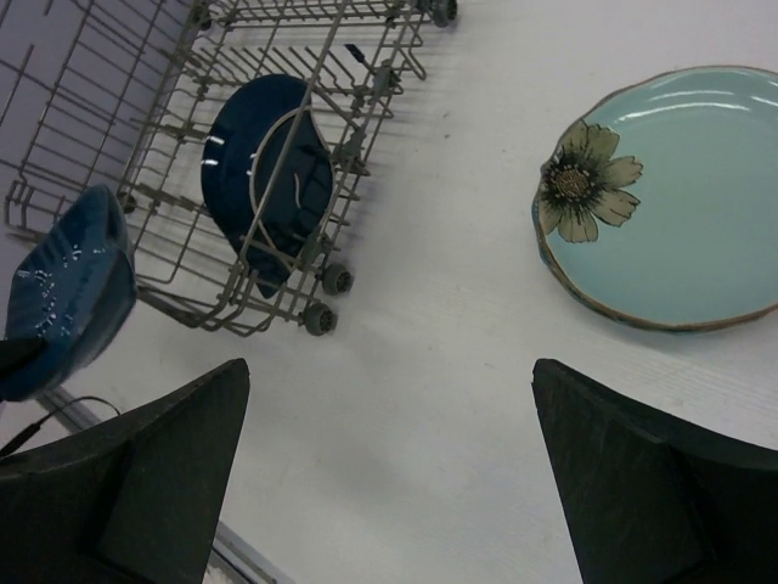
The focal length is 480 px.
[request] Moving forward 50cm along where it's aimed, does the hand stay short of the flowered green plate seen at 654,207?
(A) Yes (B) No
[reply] (B) No
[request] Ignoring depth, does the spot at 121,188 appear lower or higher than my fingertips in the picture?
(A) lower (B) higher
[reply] (B) higher
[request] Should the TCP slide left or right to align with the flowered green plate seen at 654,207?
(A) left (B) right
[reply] (B) right
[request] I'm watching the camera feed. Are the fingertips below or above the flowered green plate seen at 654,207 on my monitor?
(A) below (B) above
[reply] (A) below
